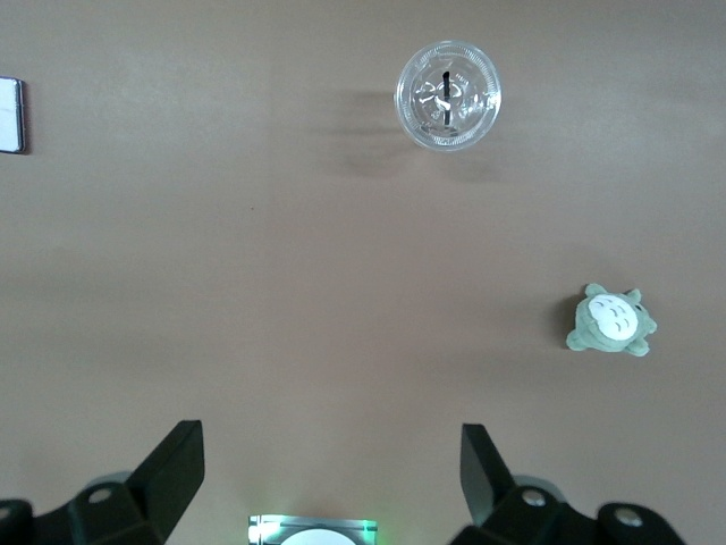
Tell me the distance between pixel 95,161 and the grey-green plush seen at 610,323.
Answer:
0.679m
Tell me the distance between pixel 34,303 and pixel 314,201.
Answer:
0.409m
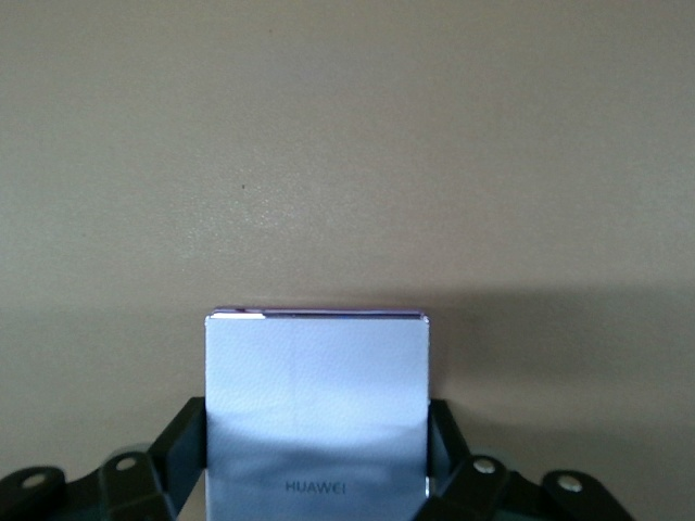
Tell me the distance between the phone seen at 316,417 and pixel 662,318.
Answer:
0.122m
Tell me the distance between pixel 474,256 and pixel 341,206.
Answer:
0.051m
